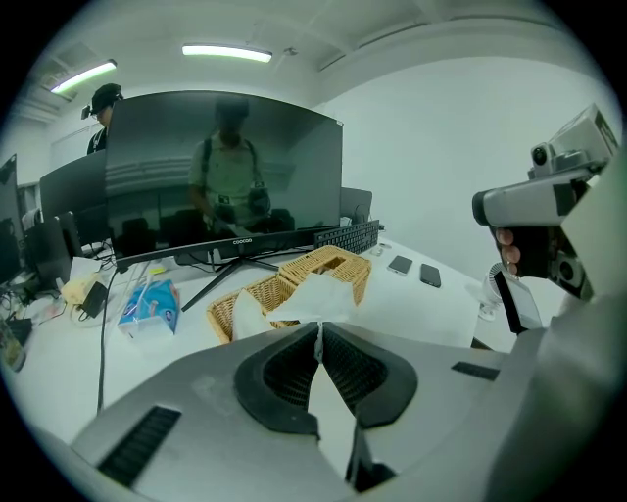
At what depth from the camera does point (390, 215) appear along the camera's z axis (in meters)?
0.777

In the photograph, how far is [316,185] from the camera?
402mm

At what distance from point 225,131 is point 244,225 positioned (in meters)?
0.214

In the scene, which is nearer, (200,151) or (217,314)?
(217,314)

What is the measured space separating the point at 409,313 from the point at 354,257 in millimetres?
196

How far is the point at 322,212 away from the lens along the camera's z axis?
0.440 meters

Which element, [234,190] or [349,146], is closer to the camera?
[234,190]

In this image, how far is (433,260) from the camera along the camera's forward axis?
1.962 feet

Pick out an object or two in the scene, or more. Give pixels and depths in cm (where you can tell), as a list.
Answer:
- box (328,270)
- tissue (315,300)
- monitor (220,176): 26.4 cm

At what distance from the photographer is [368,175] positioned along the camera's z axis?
84.5cm

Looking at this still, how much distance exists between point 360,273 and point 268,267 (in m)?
0.263

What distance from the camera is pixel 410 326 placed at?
0.891ft

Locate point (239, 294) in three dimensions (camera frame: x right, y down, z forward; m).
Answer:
(-0.110, 0.065, 0.196)

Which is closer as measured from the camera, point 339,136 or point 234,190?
point 234,190

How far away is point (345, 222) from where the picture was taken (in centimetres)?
53.3

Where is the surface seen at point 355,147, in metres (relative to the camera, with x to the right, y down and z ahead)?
(0.273, -0.705, 0.877)

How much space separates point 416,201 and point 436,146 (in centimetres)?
28.7

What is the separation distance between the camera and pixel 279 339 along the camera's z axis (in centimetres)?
7.9
